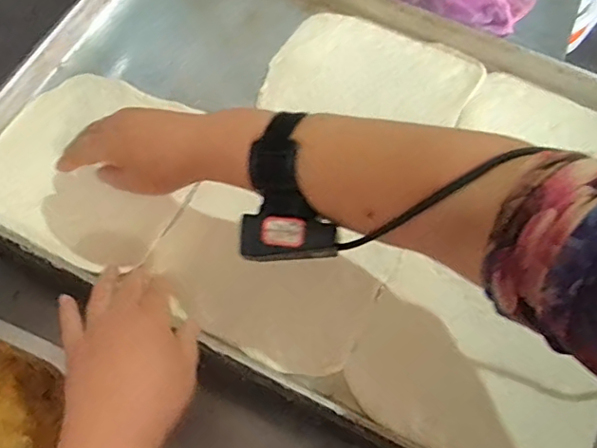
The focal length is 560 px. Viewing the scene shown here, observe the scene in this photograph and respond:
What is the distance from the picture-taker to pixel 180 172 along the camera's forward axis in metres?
0.40

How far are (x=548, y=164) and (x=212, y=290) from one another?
0.895ft

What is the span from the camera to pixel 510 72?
58.3cm

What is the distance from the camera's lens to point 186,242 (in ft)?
1.56

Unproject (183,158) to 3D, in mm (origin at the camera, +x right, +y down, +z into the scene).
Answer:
(-83, -47, 395)

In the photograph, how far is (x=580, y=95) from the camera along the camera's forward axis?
1.878 feet

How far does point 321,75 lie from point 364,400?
12.46 inches

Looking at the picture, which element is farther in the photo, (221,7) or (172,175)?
(221,7)

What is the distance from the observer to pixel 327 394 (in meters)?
0.44

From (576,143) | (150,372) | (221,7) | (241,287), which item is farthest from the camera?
(221,7)

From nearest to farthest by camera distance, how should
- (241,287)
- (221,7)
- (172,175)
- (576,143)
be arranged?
(172,175), (241,287), (576,143), (221,7)

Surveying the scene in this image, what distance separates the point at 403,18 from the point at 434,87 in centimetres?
8.0

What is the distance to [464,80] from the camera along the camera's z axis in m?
0.57

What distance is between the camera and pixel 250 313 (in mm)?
463

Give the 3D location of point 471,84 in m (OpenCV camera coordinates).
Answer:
(0.173, -0.140, 0.573)

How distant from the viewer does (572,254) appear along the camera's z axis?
0.932 ft

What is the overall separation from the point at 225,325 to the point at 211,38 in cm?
33.1

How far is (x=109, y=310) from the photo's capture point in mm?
379

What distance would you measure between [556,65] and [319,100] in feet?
0.77

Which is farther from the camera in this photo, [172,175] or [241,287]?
[241,287]

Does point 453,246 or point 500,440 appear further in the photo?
point 500,440

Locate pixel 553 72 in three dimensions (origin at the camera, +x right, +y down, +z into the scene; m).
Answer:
(0.251, -0.149, 0.569)

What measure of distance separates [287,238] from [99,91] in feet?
0.90
